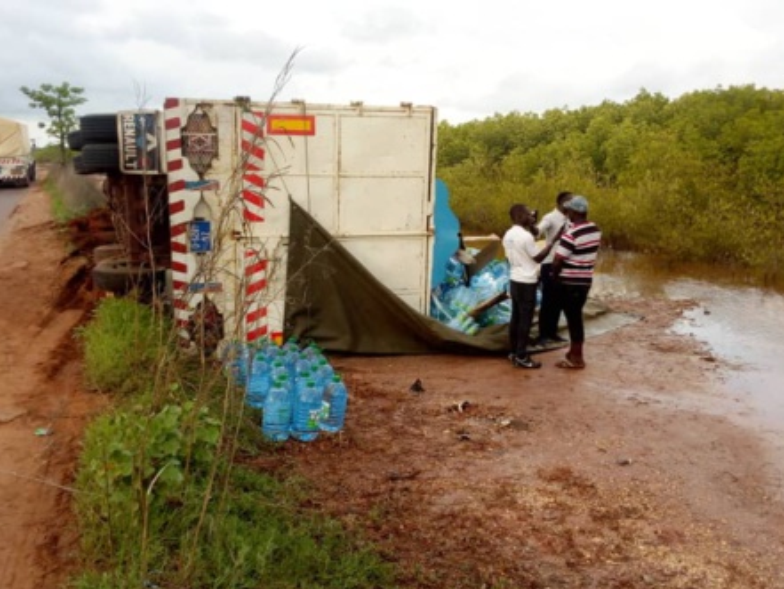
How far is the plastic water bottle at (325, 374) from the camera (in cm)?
601.2
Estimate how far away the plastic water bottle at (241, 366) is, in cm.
606.2
